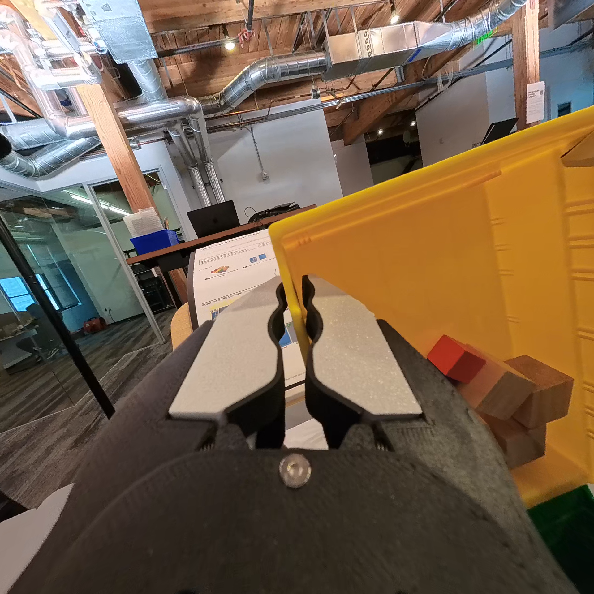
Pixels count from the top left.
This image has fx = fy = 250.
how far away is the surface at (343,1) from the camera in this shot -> Approx. 2.52 m.
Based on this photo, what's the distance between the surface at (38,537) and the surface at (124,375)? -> Approx. 3.13 m.
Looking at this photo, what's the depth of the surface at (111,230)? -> Approx. 3.45 m.
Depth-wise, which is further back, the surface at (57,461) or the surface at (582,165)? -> The surface at (57,461).
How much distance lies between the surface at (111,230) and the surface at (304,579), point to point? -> Approx. 4.37 m.
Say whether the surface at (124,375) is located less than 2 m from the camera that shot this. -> No.
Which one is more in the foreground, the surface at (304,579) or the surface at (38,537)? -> The surface at (304,579).
